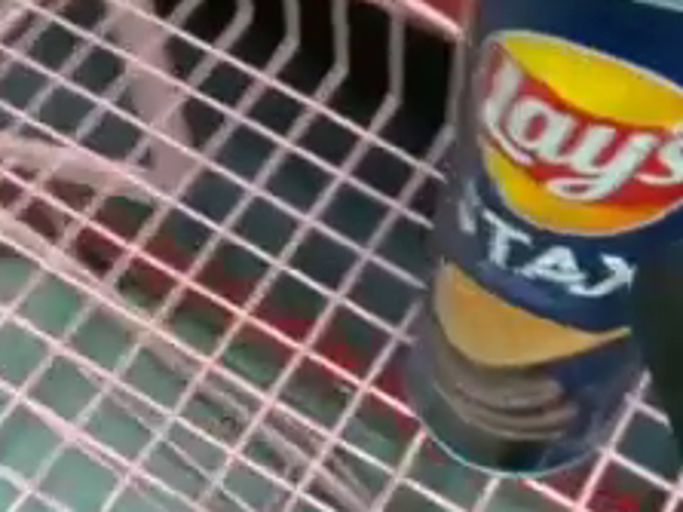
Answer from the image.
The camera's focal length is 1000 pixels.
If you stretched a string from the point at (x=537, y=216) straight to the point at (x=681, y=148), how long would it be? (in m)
0.034
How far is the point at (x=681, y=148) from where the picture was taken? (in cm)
19.0
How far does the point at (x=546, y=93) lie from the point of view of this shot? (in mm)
189
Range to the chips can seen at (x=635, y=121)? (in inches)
7.3
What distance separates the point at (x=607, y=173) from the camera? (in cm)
19.7
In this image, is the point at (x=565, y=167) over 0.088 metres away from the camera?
Yes
